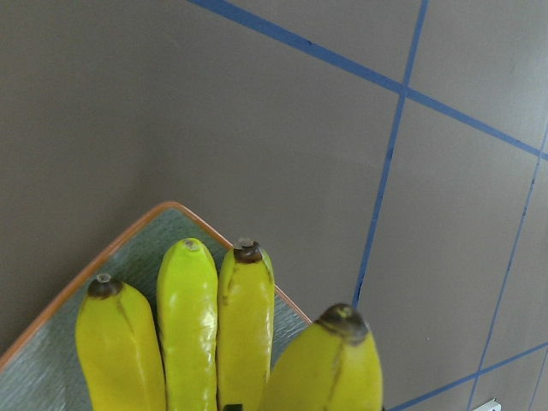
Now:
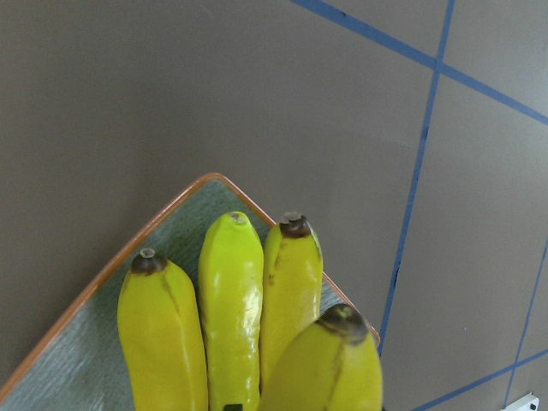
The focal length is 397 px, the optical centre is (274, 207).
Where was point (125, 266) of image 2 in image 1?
[84, 288]
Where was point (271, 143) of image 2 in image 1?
[236, 164]
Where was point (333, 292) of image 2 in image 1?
[290, 308]
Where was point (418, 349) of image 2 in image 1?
[380, 358]
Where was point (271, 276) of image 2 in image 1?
[225, 298]
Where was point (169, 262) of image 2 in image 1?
[125, 285]
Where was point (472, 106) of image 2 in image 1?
[437, 128]
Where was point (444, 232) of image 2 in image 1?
[408, 247]
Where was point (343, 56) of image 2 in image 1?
[310, 82]
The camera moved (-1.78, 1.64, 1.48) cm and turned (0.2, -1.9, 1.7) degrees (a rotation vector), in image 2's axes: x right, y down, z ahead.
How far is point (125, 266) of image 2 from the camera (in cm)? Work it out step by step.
In image 1: (84, 288)
Lens distortion: small
Corrected for the turn = (84, 288) rotated by (-0.2, 1.9, -1.7) degrees = (102, 294)
Disparity in y = 294 − 266 = 28 px
Pixels from centre = 294 − 207 = 87 px
Depth = (focal length × move down − pixels from centre × move ahead) ÷ disparity = (397 × 1.64 − 87 × 1.48) ÷ 28 = (651.08 − 128.76) ÷ 28 = 522.32 ÷ 28 = 18.7 cm
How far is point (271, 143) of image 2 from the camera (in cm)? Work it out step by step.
In image 1: (236, 164)
Lens distortion: small
Corrected for the turn = (236, 164) rotated by (-0.2, 1.9, -1.7) degrees = (248, 166)
Disparity in x = 248 − 271 = -23 px
Pixels from centre = 248 − 274 = -26 px
Depth = (focal length × move right − pixels from centre × move ahead) ÷ disparity = (397 × (-1.78) − (-26) × 1.48) ÷ (-23) = (-706.66 − (-38.48)) ÷ (-23) = -668.18 ÷ (-23) = 29.1 cm
